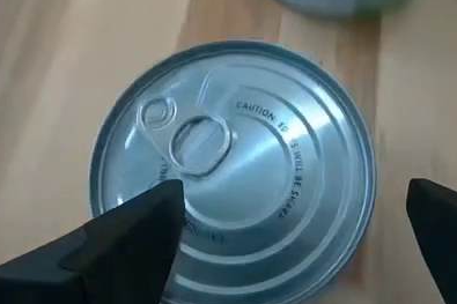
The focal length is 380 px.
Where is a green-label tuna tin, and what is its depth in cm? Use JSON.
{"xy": [236, 121], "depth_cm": 11.7}
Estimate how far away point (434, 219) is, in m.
0.09
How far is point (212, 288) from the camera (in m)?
0.11
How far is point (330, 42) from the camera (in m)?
0.16
